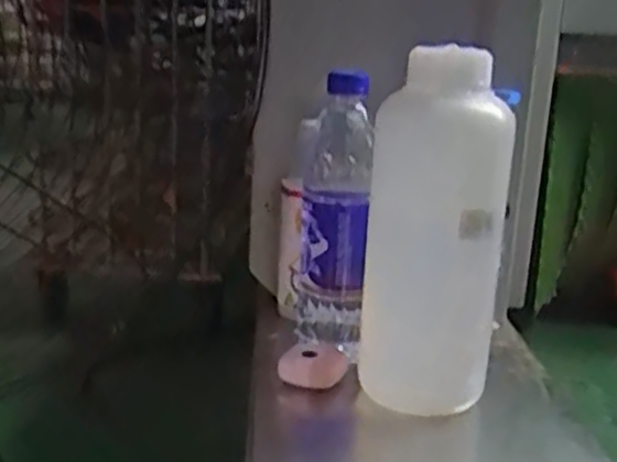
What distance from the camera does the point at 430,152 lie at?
528mm

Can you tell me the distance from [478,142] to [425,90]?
0.165ft

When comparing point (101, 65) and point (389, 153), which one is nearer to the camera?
point (389, 153)

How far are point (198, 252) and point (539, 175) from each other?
5.536 feet

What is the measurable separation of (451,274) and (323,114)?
0.518 feet

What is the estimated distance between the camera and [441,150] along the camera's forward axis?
0.52m

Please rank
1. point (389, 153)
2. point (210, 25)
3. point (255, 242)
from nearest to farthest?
point (389, 153) → point (255, 242) → point (210, 25)

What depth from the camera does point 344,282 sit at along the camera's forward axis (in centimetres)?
60.4

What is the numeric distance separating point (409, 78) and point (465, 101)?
0.04 meters

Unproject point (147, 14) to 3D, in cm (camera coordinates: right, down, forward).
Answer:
(-45.7, -61.3, 224.3)

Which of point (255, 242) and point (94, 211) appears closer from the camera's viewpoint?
point (255, 242)

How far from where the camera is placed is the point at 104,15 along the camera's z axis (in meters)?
2.25

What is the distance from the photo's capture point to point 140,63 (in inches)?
88.35

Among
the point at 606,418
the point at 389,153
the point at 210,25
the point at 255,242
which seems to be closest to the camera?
the point at 389,153

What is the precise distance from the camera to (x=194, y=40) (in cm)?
221.4

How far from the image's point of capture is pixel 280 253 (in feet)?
2.31

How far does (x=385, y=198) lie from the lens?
57.1cm

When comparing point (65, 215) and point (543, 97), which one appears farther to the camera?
point (65, 215)

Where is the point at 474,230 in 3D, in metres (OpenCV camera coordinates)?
(0.109, 0.000, 0.526)

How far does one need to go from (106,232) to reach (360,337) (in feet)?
6.08

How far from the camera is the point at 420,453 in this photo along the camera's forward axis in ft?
1.70

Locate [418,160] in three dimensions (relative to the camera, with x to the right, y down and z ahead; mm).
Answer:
(74, -48, 537)
